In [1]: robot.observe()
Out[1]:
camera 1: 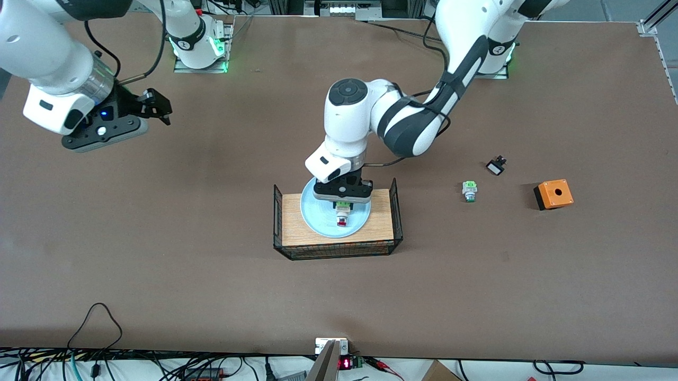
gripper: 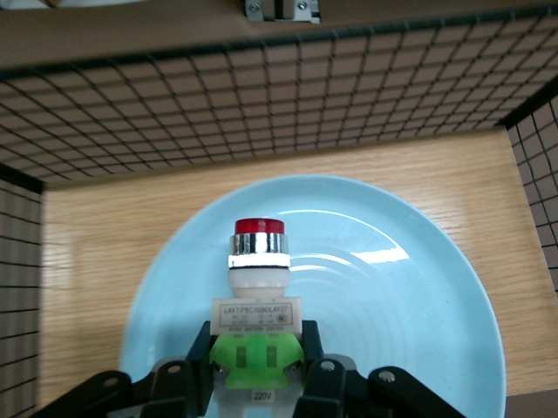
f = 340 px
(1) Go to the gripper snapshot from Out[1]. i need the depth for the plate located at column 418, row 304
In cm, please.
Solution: 18.6
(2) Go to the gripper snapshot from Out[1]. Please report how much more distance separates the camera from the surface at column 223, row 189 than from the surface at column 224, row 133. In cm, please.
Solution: 2.7
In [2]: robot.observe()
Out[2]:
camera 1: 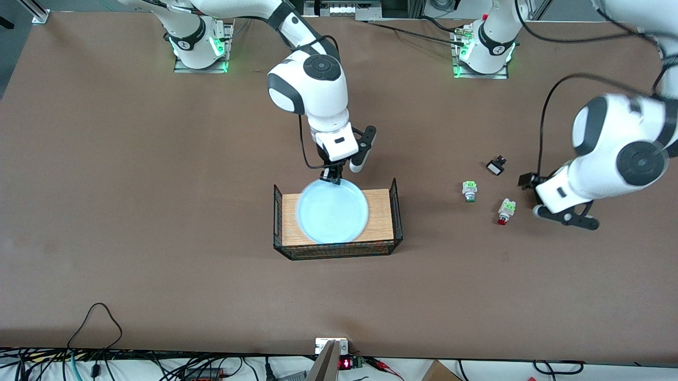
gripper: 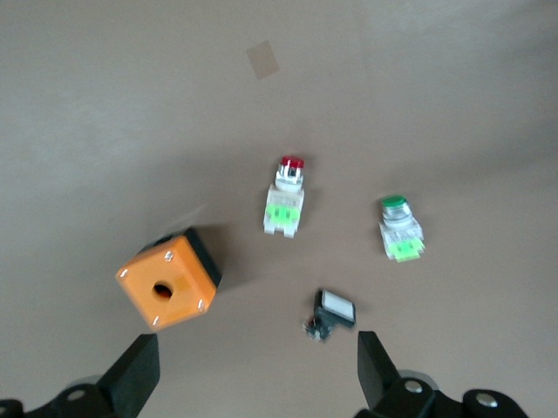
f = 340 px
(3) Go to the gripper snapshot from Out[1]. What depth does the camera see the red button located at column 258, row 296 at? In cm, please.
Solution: 14.3
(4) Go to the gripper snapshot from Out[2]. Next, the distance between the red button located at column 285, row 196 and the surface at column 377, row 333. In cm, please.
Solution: 22.1
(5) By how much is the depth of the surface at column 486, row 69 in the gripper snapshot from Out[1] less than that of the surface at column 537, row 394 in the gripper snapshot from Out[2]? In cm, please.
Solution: 29.0
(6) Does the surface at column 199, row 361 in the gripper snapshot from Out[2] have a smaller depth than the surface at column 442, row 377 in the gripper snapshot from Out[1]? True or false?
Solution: false
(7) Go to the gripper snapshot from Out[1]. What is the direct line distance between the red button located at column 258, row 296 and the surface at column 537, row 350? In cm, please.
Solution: 16.1
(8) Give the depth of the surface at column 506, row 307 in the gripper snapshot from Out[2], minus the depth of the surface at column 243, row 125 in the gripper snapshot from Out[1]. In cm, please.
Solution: 22.8
